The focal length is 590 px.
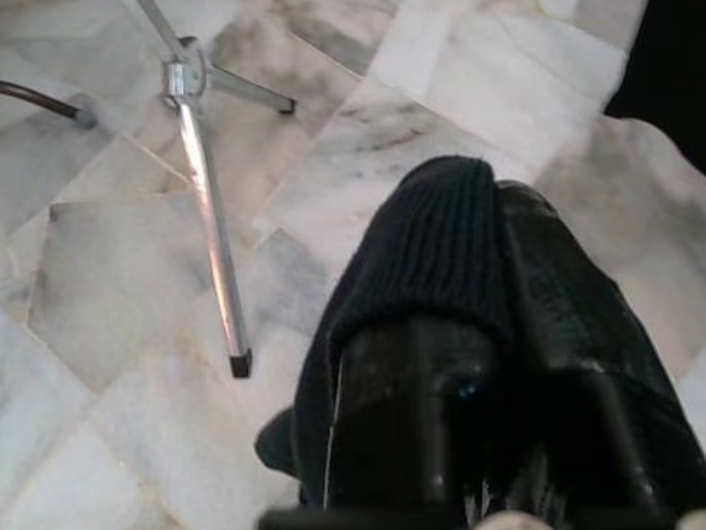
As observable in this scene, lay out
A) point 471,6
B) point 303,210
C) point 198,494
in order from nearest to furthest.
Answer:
point 198,494, point 303,210, point 471,6

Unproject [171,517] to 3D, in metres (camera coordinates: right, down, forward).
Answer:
(-0.213, 0.297, 0.714)

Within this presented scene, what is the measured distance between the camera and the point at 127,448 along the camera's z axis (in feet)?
2.483

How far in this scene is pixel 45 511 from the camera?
0.738 m

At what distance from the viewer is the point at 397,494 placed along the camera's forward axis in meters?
0.072

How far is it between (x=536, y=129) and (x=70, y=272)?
739 mm

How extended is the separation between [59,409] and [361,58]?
71.5 cm

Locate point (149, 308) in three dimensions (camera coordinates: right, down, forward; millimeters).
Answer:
(-284, 60, 840)

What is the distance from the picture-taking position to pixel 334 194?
2.917 feet

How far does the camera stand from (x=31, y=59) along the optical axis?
1112 millimetres

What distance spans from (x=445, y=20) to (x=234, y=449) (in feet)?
2.621

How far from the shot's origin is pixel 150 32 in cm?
57.9

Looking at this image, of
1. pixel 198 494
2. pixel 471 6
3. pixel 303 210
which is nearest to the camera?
pixel 198 494

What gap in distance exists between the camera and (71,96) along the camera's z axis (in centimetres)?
105.3

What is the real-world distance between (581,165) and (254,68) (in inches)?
22.93

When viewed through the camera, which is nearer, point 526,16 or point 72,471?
point 72,471

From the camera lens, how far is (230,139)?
966 millimetres

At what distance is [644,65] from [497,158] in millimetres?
275

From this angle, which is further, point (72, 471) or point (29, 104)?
point (29, 104)

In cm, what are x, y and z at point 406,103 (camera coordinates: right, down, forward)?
(8.9, -26.9, 95.6)

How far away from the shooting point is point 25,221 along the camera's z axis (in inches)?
36.86

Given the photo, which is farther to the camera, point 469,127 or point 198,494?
point 469,127

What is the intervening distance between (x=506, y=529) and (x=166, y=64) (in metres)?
0.636
